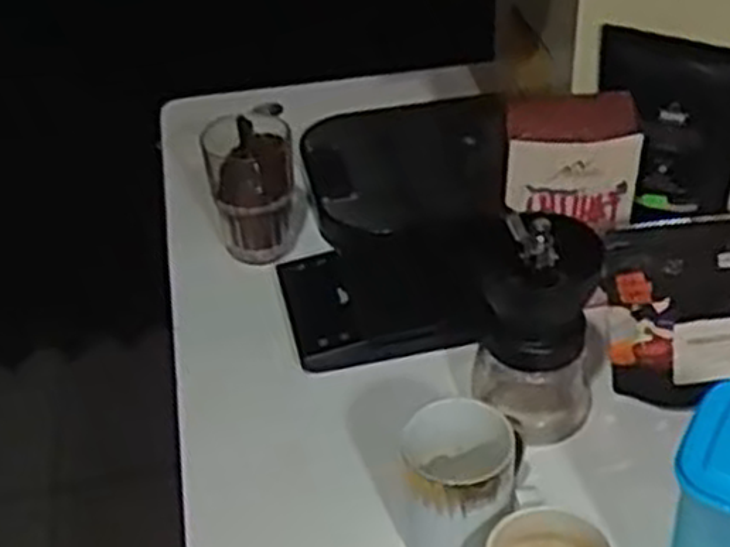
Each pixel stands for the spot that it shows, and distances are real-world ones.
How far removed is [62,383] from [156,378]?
205 millimetres

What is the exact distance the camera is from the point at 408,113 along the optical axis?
3.672 ft

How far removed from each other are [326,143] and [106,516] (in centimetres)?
110.4

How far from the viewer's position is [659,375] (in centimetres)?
81.0

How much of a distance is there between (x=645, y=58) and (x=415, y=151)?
24.4cm

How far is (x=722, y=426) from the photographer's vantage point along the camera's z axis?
604mm

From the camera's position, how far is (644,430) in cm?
85.1

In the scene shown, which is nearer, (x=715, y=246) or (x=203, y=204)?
(x=715, y=246)

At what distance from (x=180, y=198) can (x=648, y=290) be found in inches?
20.31

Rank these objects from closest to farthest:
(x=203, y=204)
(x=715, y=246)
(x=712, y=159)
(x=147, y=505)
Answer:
(x=715, y=246) < (x=712, y=159) < (x=203, y=204) < (x=147, y=505)

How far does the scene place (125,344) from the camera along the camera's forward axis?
80.66 inches

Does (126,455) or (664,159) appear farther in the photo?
(126,455)

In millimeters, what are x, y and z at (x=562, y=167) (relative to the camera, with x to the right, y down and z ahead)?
(158, -85, 843)

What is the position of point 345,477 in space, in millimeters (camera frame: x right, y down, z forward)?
(-14, 155, 812)

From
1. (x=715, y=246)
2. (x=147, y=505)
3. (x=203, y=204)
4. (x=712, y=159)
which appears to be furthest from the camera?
(x=147, y=505)

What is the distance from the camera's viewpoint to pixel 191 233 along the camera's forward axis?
1.052 metres

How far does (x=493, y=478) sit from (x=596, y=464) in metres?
0.267

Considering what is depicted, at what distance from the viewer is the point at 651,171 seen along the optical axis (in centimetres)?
90.6

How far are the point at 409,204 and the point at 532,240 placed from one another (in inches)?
10.74

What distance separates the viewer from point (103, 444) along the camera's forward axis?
1987mm

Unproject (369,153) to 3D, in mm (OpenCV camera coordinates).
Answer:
(5, -117, 1030)

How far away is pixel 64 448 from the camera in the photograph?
6.574ft
